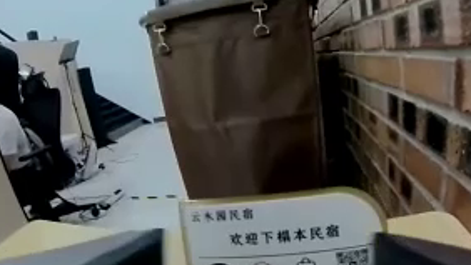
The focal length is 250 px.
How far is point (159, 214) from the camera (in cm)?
160.3
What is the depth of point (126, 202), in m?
1.808
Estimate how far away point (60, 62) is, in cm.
293.0
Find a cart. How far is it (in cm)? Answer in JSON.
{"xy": [234, 90], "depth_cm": 52.7}
